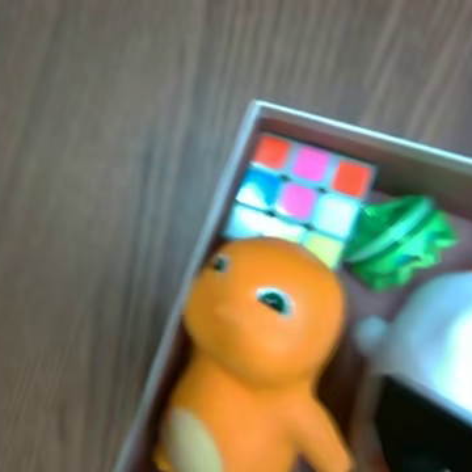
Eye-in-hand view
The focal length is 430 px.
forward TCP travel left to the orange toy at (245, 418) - 0.053 m
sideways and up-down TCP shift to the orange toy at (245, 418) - 0.031 m to the right, then 0.071 m down
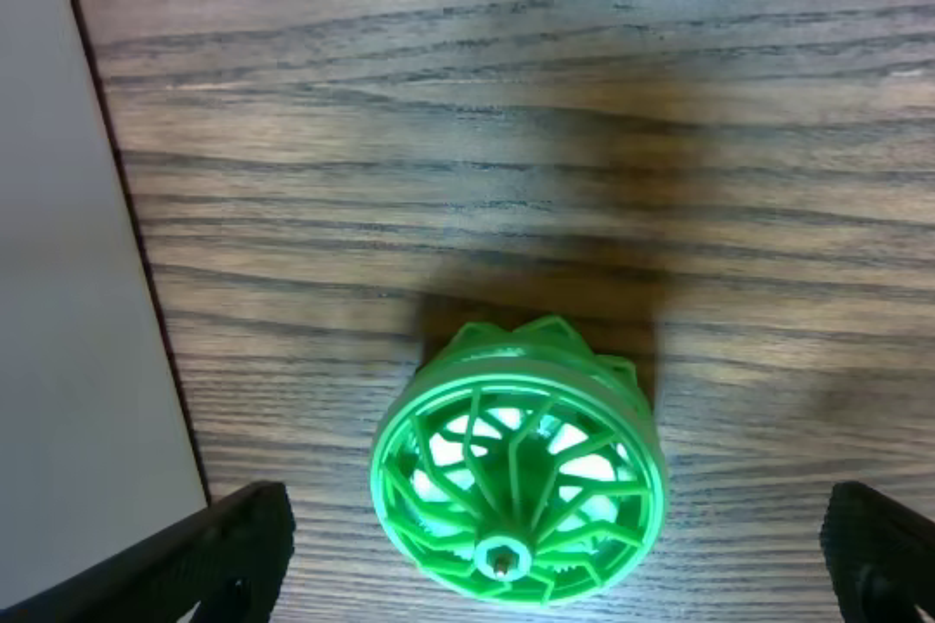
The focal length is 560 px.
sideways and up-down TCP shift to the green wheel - 0.005 m to the left, then 0.012 m up
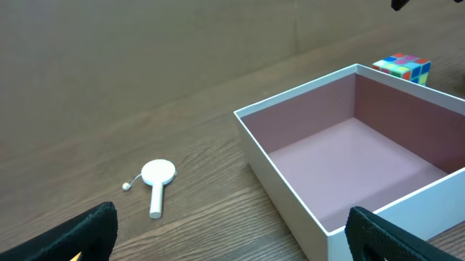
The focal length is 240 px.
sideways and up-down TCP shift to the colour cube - 0.266 m to the right, then 0.003 m up
